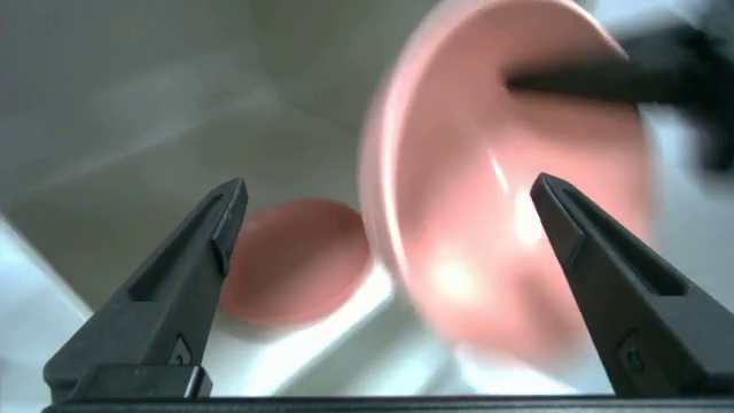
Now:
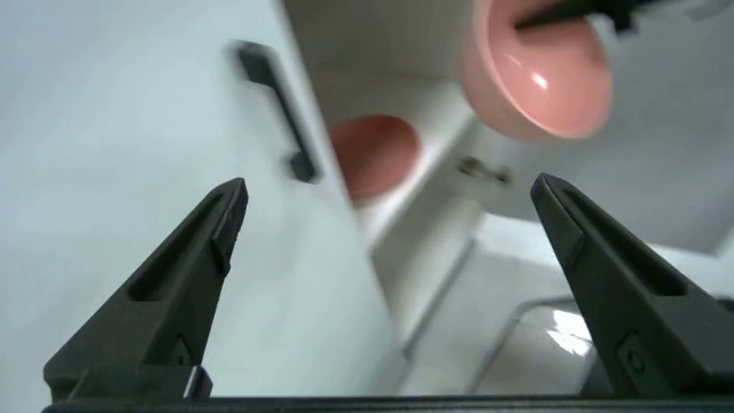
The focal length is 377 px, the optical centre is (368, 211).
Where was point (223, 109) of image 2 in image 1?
out of view
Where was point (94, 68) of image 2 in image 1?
out of view
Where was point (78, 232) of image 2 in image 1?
out of view
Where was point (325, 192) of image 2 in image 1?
hidden
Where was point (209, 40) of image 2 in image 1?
out of view
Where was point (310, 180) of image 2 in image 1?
out of view
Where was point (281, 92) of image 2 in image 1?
out of view
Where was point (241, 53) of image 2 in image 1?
out of view
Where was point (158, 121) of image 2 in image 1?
out of view
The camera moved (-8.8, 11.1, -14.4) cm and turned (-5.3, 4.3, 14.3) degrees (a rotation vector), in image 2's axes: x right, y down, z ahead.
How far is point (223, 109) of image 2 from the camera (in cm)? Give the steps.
Same point in image 1: out of view, so can't triangulate
Estimated depth ≈ 21.7 cm
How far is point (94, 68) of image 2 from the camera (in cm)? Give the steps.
Same point in image 1: out of view, so can't triangulate
Estimated depth ≈ 16.0 cm
